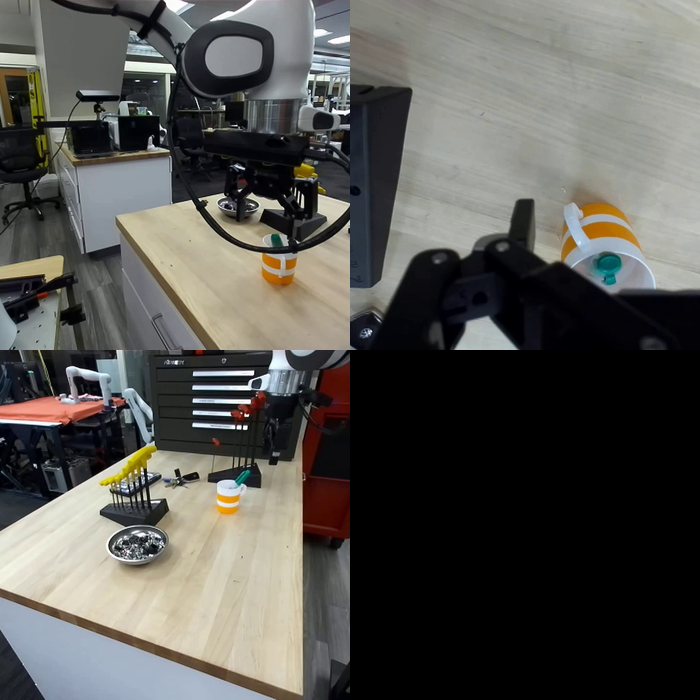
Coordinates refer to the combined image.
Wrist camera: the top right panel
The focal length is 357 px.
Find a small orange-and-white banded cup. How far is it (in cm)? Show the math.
Pixel: (607, 231)
Endpoints: (561, 247), (641, 247)
Size in pixels = 641 − 561 = 80 px
Real size ≈ 6.4 cm
Depth = focal length × real size ÷ size in pixels = 357 × 6.4 ÷ 80 = 28.6 cm
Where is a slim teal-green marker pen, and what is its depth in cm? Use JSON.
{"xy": [609, 265], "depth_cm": 26.2}
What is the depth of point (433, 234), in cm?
34.5
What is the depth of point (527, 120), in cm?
30.3
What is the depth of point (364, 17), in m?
0.269
